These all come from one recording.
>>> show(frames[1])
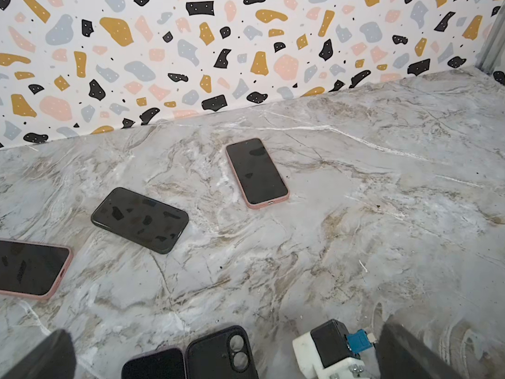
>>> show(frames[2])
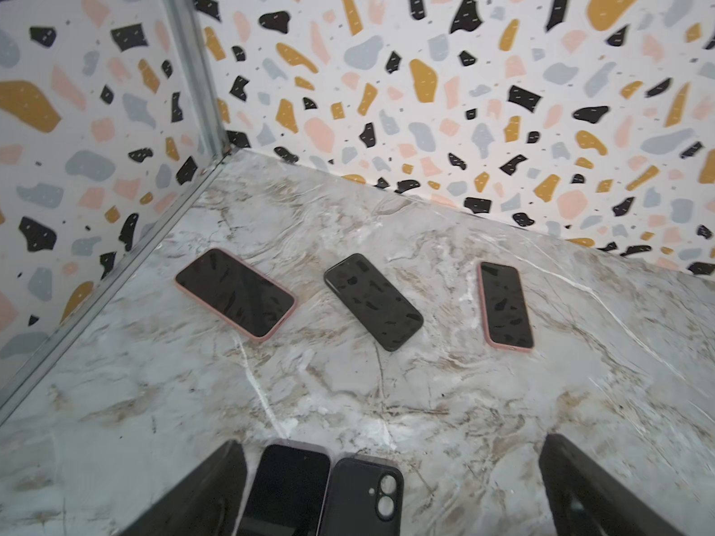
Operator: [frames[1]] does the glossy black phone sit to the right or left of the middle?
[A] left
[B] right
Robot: [A]
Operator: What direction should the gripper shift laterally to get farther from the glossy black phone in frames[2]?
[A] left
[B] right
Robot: [A]
